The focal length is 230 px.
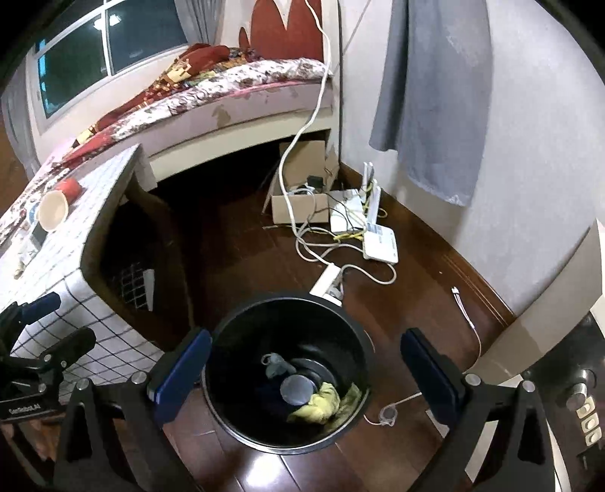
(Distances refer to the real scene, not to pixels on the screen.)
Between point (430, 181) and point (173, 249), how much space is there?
2.419 feet

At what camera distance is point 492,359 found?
1.217 feet

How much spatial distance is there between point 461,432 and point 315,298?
12.29 inches

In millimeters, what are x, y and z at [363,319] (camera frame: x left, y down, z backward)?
(-155, 152, -578)

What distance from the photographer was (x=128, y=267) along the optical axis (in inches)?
24.54

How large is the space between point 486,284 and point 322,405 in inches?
21.87

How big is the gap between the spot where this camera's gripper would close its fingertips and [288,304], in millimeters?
237

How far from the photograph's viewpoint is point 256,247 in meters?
0.771

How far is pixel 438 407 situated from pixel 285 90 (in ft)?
2.845

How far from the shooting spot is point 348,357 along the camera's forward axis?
366 mm

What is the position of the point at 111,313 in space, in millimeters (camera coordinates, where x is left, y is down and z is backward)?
(232, 64, -204)

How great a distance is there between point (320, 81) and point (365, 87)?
16.7 cm

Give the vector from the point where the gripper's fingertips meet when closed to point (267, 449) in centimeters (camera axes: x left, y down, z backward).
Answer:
(4.4, 18.7, -7.7)

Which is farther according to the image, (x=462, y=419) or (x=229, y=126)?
(x=229, y=126)

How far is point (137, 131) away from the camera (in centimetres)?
49.0

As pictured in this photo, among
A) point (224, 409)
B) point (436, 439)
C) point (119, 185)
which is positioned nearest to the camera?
point (224, 409)

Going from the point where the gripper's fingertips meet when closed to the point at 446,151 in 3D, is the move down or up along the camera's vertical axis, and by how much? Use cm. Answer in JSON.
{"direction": "up", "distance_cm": 23.8}

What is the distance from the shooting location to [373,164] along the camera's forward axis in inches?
31.89

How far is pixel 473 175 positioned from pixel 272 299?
42.7cm

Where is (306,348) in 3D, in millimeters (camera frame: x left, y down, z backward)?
(-5, 178, -452)

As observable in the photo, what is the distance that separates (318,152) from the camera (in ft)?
2.915

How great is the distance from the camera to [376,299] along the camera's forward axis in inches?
24.12

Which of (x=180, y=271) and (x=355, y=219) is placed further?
(x=355, y=219)

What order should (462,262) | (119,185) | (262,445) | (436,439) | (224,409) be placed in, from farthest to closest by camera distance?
(462,262), (436,439), (119,185), (224,409), (262,445)

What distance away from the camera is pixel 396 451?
347 mm

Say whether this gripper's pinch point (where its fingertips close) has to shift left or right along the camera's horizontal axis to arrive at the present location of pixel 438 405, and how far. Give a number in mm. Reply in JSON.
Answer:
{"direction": "right", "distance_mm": 49}

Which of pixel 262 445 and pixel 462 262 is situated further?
pixel 462 262
